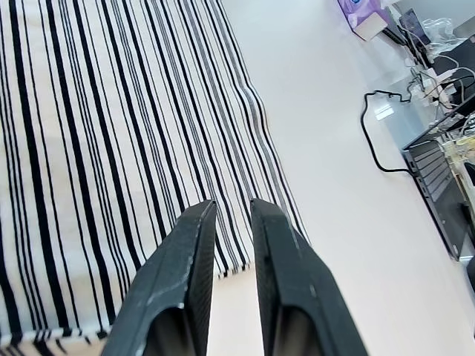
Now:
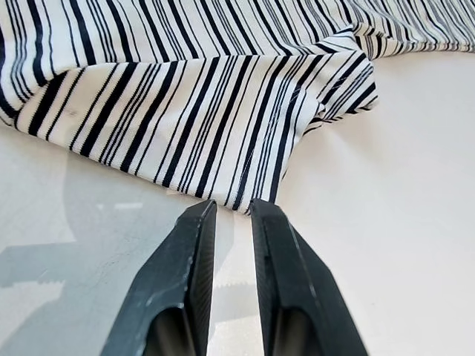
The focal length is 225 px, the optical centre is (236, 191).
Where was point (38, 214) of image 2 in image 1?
out of view
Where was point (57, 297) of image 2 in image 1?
out of view
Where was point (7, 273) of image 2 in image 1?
out of view
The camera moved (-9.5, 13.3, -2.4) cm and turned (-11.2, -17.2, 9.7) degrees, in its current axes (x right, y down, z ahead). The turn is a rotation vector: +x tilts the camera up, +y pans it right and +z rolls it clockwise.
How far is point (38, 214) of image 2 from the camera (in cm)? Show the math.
Same point in image 1: out of view, so can't triangulate
Estimated depth ≈ 9.7 cm
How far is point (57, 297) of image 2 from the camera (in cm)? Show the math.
Same point in image 1: out of view, so can't triangulate
Estimated depth ≈ 9.2 cm
